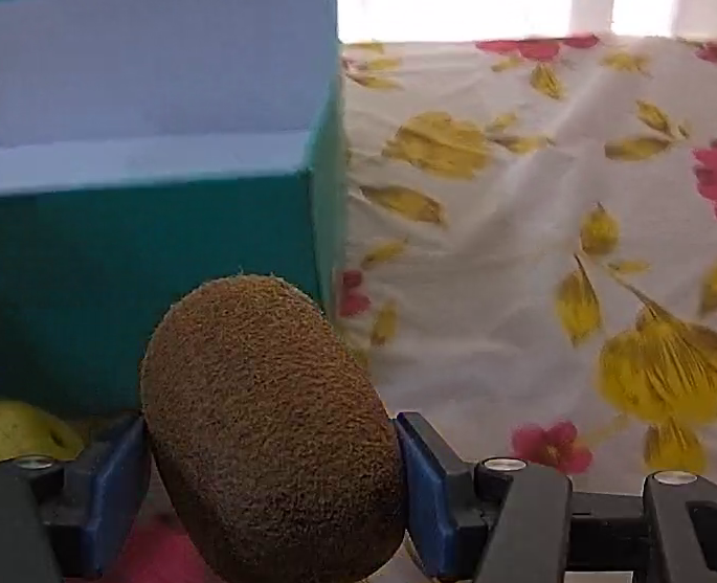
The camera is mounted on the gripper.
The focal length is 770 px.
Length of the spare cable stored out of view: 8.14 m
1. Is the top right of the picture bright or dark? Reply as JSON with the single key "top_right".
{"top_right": "bright"}
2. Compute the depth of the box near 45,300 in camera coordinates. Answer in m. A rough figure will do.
About 0.24 m.
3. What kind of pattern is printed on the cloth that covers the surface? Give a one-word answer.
Floral
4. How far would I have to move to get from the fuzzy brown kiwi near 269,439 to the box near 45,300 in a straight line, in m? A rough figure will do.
About 0.15 m.
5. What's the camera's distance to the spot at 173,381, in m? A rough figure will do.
About 0.13 m.
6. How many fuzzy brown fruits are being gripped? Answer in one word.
One
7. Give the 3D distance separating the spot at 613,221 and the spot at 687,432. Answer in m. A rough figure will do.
About 0.12 m.
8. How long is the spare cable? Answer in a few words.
8.14 m
